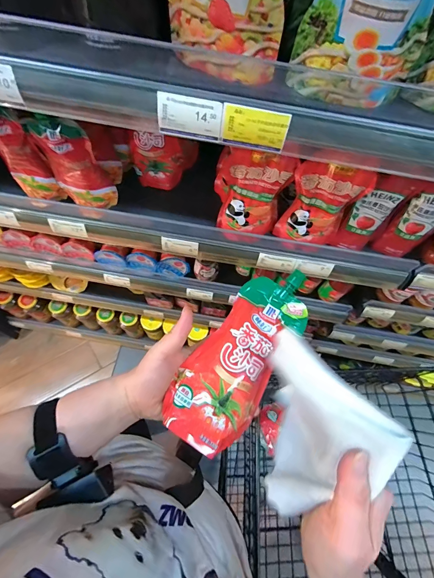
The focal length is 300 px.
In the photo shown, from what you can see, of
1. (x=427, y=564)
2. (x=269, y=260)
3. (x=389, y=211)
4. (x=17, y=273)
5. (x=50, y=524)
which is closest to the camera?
(x=50, y=524)

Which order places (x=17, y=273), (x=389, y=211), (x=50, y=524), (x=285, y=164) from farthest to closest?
1. (x=17, y=273)
2. (x=389, y=211)
3. (x=285, y=164)
4. (x=50, y=524)

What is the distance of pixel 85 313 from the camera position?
46.27 inches

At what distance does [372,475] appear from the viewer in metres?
0.206

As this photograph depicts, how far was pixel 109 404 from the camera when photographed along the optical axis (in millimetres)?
308

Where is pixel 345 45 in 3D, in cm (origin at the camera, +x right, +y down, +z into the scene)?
(10.5, -20.1, 24.4)

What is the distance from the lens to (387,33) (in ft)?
0.759

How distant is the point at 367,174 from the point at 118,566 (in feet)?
1.520

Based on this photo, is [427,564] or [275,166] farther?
[427,564]

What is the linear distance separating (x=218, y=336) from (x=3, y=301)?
1.202 metres

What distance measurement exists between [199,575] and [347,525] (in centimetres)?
17.3

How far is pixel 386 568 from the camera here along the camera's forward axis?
0.602 m

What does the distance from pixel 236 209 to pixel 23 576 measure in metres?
0.428

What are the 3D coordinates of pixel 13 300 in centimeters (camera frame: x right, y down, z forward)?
(-82.0, 4.6, 119.2)

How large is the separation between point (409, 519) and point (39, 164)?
3.196 feet

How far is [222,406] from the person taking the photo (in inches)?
11.66

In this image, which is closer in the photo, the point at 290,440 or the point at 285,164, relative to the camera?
the point at 290,440

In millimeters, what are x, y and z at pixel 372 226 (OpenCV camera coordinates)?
(239, -96, 456)

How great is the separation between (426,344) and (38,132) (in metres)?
1.037

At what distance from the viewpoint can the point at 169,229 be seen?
20.06 inches

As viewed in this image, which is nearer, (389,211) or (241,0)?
(241,0)

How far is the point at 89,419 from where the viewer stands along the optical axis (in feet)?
0.989

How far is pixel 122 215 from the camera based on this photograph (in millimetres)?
501
